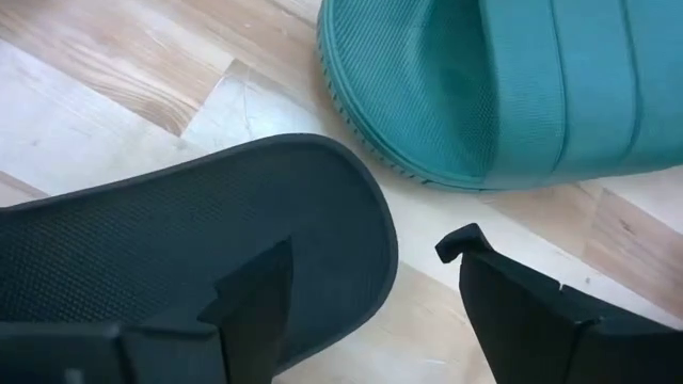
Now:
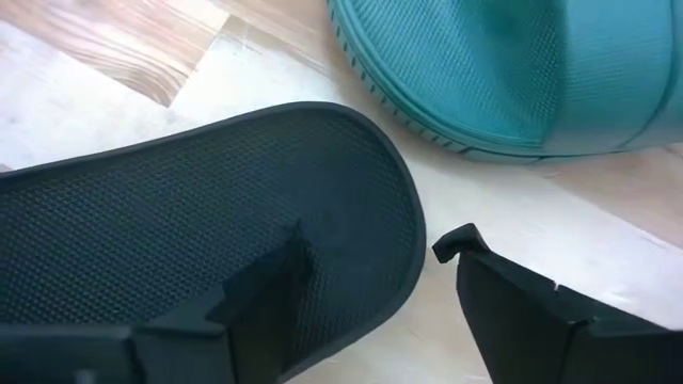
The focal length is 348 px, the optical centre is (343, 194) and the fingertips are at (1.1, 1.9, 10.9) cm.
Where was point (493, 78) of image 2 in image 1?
[448, 127]
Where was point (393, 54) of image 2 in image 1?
[372, 107]
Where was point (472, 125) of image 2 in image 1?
[430, 163]
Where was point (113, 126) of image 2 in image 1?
[129, 151]
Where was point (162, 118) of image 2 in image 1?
[174, 146]
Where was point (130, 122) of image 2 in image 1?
[145, 148]
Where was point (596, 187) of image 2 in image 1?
[521, 211]
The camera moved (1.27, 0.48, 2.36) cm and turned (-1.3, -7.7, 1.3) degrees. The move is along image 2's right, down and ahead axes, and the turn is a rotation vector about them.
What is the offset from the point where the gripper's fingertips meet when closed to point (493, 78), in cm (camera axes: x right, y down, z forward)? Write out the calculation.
In image 1: (448, 127)
Lens distortion: small
With the camera's turn undone = (448, 127) rotated by (1.3, 7.7, -1.3) degrees = (500, 112)
Shift in y = 112 − 78 = 34 px
Pixels from centre = 112 − 194 = -82 px
Depth = (focal length × move down − pixels from centre × move ahead) / shift = (348 × 0.48 − (-82) × 2.36) / 34 = (167.04 − (-193.52)) / 34 = 360.56 / 34 = 10.6 cm
Right of the camera = (x − centre x) × depth / focal length = (493 − 343) × 10.6 / 348 = 4.6 cm
Down from the camera = (y − centre y) × depth / focal length = (78 − 194) × 10.6 / 348 = -3.5 cm
From the fingertips = (right, down, depth) − fingertips = (4.6, -3.5, 10.6) − (1.1, 1.9, 10.9) = (3.5, -5.4, -0.3) cm
Between the fingers? no
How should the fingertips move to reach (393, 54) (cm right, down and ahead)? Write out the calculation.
In image 1: (372, 107)
Lens distortion: small
With the camera's turn undone = (372, 107) rotated by (1.3, 7.7, -1.3) degrees = (418, 95)
Shift in y = 95 − 54 = 41 px
Pixels from centre = 95 − 194 = -99 px
Depth = (focal length × move down − pixels from centre × move ahead) / shift = (348 × 0.48 − (-99) × 2.36) / 41 = (167.04 − (-233.64)) / 41 = 400.68 / 41 = 9.8 cm
Right of the camera = (x − centre x) × depth / focal length = (393 − 343) × 9.8 / 348 = 1.4 cm
Down from the camera = (y − centre y) × depth / focal length = (54 − 194) × 9.8 / 348 = -3.9 cm
From the fingertips = (right, down, depth) − fingertips = (1.4, -3.9, 9.8) − (1.1, 1.9, 10.9) = (0.3, -5.8, -1.1) cm
Between the fingers? no
